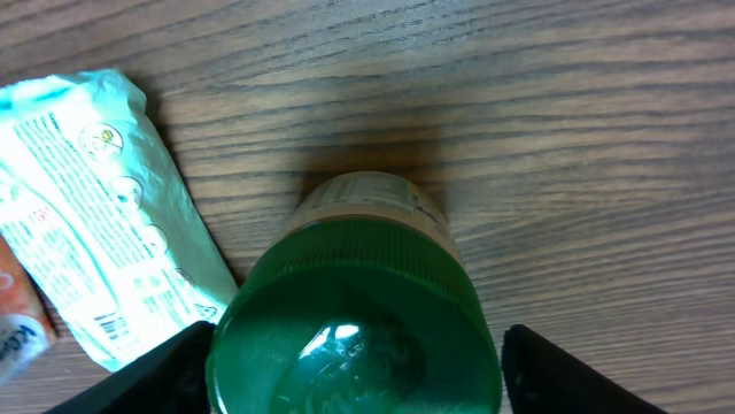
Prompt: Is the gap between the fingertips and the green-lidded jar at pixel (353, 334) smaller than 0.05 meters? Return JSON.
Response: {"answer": true}

